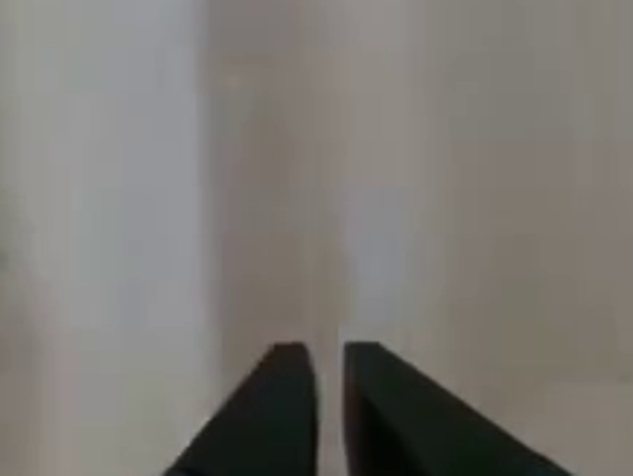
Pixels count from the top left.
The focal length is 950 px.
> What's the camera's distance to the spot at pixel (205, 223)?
Roughly 191 millimeters
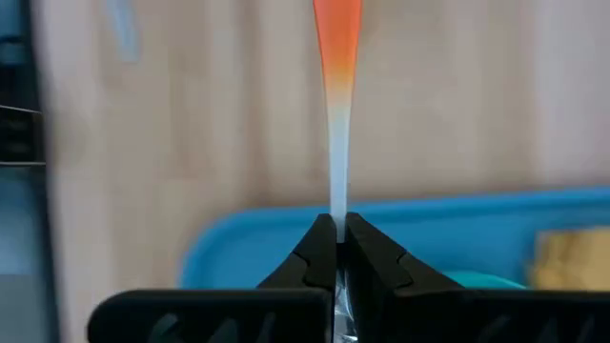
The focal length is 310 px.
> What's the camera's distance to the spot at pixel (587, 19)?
Roughly 262 millimeters
